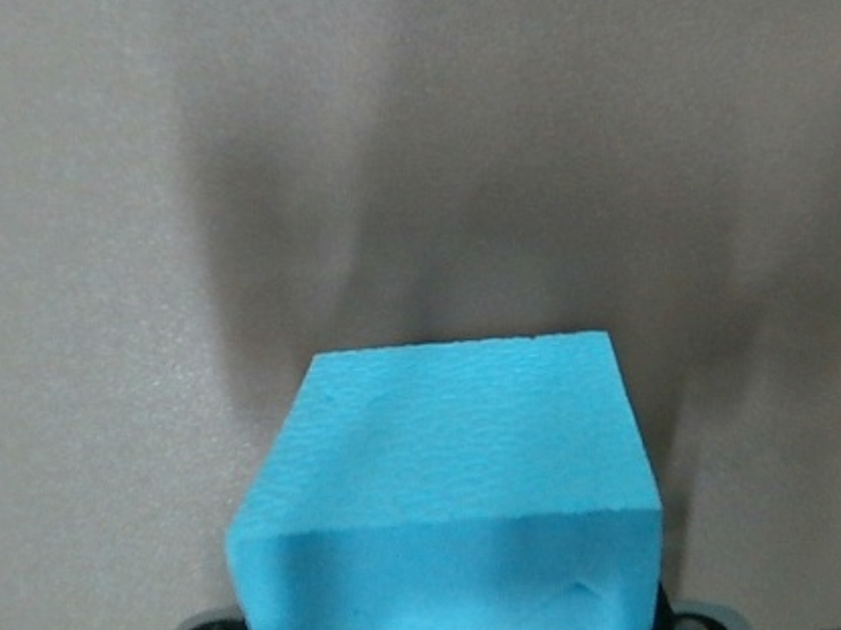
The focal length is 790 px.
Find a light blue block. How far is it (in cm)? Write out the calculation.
Pixel: (446, 529)
Opposite edges: (227, 541), (659, 541)
Span in the image = 659 - 227 = 432 px
Actual span ≈ 5.7 cm
Distance = focal length · actual span / span in the image = 790 · 5.7 / 432 = 10.4 cm
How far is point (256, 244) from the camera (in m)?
0.145
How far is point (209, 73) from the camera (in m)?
0.134
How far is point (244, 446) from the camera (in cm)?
15.8
